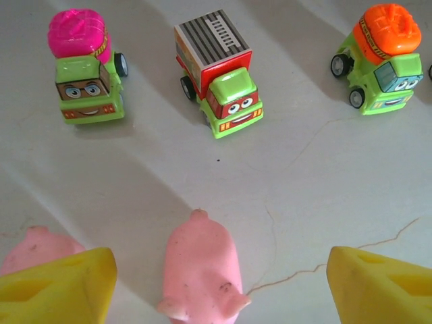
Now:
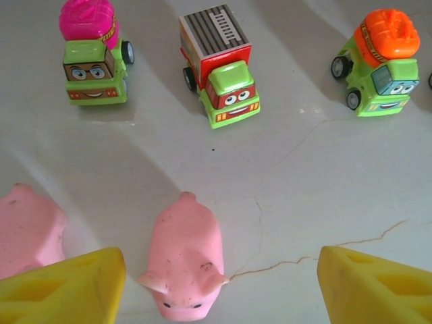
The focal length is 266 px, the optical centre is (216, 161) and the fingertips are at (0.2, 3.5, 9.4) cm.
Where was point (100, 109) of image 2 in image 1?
[97, 126]
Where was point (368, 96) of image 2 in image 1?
[372, 94]
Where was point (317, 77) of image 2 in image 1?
[317, 77]
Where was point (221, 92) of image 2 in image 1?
[223, 101]
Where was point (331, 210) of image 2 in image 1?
[343, 214]
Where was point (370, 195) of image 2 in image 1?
[381, 195]
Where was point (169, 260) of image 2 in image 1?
[187, 284]
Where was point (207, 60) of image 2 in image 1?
[208, 70]
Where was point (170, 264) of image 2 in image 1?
[188, 288]
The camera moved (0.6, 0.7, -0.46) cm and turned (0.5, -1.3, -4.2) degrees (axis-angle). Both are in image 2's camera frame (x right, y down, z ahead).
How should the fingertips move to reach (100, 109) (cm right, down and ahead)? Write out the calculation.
In image 1: (97, 126)
Lens distortion: small
Corrected for the turn = (97, 126) rotated by (-0.5, 1.3, 4.2) degrees = (107, 120)
Shift in y = 120 − 109 = 11 px
Pixels from centre = 120 − 161 = -41 px
Depth = (focal length × move down − pixels from centre × move ahead) ÷ shift = (266 × 0.7 − (-41) × (-0.46)) ÷ 11 = (186.2 − 18.86) ÷ 11 = 167.34 ÷ 11 = 15.2 cm
Right of the camera = (x − centre x) × depth ÷ focal length = (100 − 216) × 15.2 ÷ 266 = -6.6 cm
Down from the camera = (y − centre y) × depth ÷ focal length = (109 − 161) × 15.2 ÷ 266 = -3.0 cm
Offset = (right, down, depth) − fingertips = (-6.6, -3.0, 15.2) − (0.2, 3.5, 9.4) = (-6.8, -6.5, 5.8) cm
Between the fingers? no
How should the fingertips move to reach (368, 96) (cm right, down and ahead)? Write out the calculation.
In image 1: (372, 94)
Lens distortion: small
Corrected for the turn = (372, 94) rotated by (-0.5, 1.3, 4.2) degrees = (384, 108)
Shift in x = 384 − 368 = 16 px
Pixels from centre = 384 − 216 = 168 px
Depth = (focal length × move right − pixels from centre × move ahead) ÷ shift = (266 × 0.6 − 168 × (-0.46)) ÷ 16 = (159.6 − (-77.28)) ÷ 16 = 236.88 ÷ 16 = 14.8 cm
Right of the camera = (x − centre x) × depth ÷ focal length = (368 − 216) × 14.8 ÷ 266 = 8.5 cm
Down from the camera = (y − centre y) × depth ÷ focal length = (96 − 161) × 14.8 ÷ 266 = -3.6 cm
Offset = (right, down, depth) − fingertips = (8.5, -3.6, 14.8) − (0.2, 3.5, 9.4) = (8.3, -7.1, 5.4) cm
Between the fingers? no
